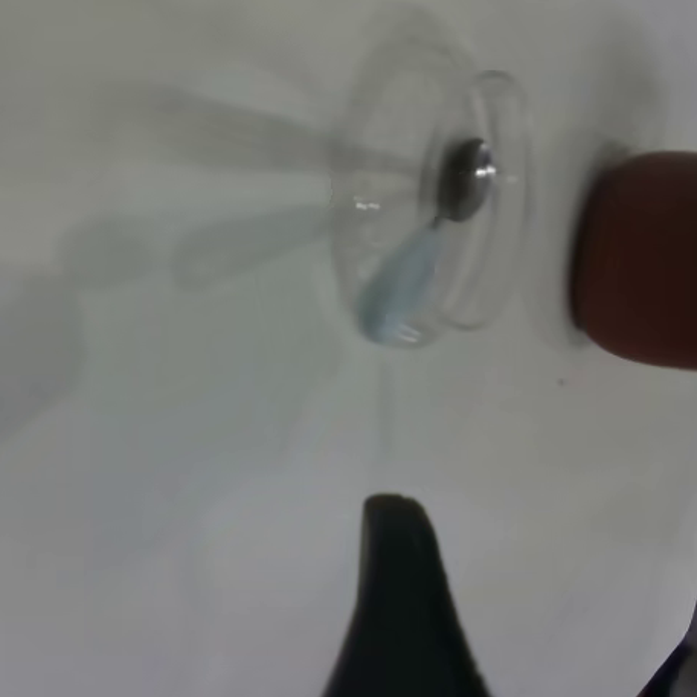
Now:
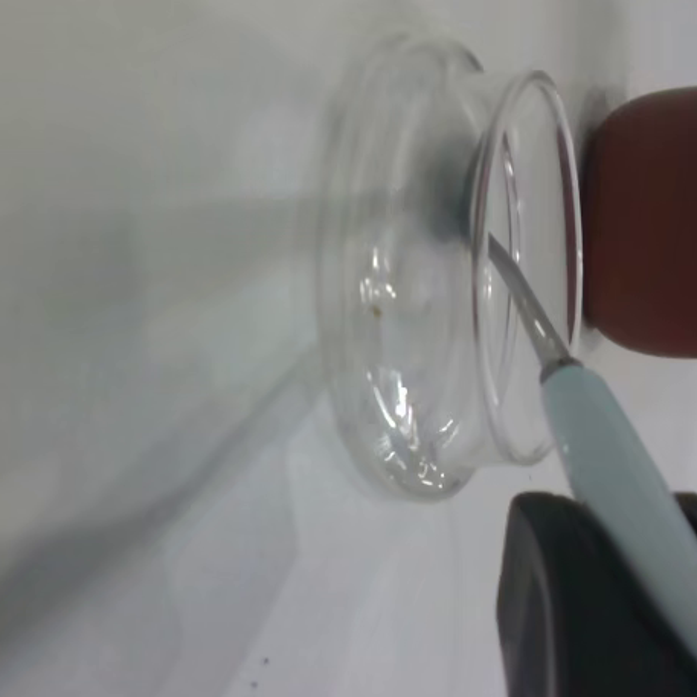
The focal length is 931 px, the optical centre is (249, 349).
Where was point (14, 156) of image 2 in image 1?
[196, 21]
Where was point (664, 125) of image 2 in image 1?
[659, 172]
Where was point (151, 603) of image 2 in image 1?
[208, 295]
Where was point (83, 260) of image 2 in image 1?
[216, 88]
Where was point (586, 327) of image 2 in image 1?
[574, 326]
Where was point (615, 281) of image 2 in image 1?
[599, 286]
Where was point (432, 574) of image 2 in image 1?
[392, 417]
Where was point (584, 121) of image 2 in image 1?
[604, 162]
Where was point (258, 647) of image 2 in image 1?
[261, 368]
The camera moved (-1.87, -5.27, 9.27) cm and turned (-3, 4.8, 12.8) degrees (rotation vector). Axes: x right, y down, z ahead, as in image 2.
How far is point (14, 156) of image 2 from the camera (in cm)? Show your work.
Match in image 1: (196, 21)
Lens distortion: small
With the camera's turn undone = (196, 21) rotated by (3, -4.8, -12.8) degrees = (36, -9)
Shift in y = -9 - 156 = -165 px
Pixels from centre = -9 - 349 = -358 px
Depth = (focal length × move down - pixels from centre × move ahead) / shift = (931 × (-5.27) - (-358) × 9.27) / (-165) = (-4906.37 - (-3318.66)) / (-165) = -1587.71 / (-165) = 9.6 cm
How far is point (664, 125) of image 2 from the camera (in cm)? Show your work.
Match in image 1: (659, 172)
Lens distortion: small
With the camera's turn undone = (659, 172) rotated by (3, -4.8, -12.8) degrees = (521, 51)
Shift in x = 521 - 664 = -143 px
Pixels from centre = 521 - 249 = 272 px
Depth = (focal length × move right - pixels from centre × move ahead) / shift = (931 × (-1.87) - 272 × 9.27) / (-143) = (-1740.97 - 2521.44) / (-143) = -4262.41 / (-143) = 29.8 cm
